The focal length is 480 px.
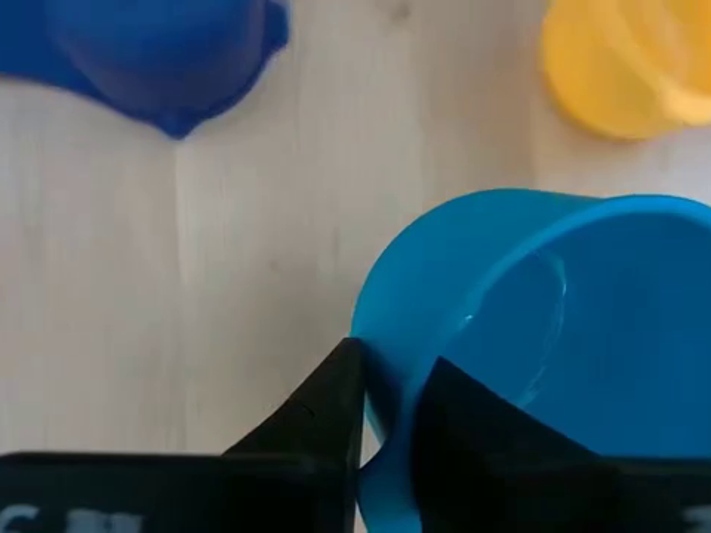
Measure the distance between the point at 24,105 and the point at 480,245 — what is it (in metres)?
0.17

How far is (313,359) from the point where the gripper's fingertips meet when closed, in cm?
6.4

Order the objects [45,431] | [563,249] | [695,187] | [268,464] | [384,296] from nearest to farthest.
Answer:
[268,464] < [384,296] < [563,249] < [45,431] < [695,187]

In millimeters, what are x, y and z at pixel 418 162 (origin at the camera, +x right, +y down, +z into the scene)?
(24, -39, 184)

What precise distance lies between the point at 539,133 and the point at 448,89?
41 millimetres

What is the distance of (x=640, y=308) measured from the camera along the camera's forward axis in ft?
0.39

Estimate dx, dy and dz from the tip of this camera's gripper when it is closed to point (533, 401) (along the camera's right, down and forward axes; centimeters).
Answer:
(4.5, 1.7, 2.5)

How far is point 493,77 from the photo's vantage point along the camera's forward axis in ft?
0.63

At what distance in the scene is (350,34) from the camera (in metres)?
0.18

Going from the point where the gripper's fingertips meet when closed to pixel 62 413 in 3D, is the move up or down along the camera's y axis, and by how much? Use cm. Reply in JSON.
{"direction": "down", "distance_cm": 2.9}

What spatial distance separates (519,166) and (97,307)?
164 mm

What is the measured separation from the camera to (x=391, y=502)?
0.08 meters

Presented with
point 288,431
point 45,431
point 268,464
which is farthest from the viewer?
point 45,431

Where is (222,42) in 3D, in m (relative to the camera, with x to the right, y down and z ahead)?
(-0.040, -0.068, 0.144)

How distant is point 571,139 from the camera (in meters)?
0.20

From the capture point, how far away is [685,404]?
0.11 metres

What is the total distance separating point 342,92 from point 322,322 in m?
0.09

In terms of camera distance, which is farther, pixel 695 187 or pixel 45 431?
pixel 695 187

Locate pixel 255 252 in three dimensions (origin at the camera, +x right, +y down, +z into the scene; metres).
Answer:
(-0.036, -0.005, 0.170)

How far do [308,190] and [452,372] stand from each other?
0.11 meters

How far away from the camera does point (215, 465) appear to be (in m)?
0.03

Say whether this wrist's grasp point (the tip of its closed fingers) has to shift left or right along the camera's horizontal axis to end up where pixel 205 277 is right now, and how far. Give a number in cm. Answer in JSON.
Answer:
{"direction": "left", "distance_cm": 5.7}

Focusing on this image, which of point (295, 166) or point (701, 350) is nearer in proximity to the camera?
point (701, 350)

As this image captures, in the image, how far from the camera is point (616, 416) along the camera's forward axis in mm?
121

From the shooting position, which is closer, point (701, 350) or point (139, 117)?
point (701, 350)

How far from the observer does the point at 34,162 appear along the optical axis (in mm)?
160

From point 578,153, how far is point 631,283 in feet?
0.31
